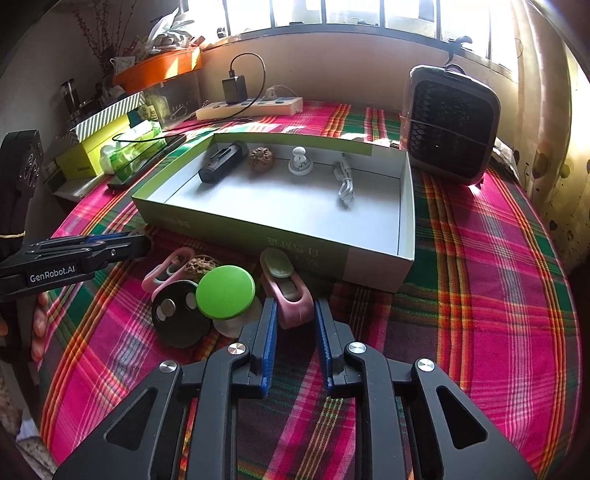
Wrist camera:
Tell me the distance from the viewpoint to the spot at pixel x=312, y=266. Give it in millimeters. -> 146 millimeters
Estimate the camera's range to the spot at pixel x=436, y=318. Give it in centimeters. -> 12.2 centimeters
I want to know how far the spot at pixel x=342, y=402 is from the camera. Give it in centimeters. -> 9.8 centimeters
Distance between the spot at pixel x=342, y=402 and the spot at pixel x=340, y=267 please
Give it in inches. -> 3.1 inches
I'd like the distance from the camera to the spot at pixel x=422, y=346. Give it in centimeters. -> 11.2 centimeters
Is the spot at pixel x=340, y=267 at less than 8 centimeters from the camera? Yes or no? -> No
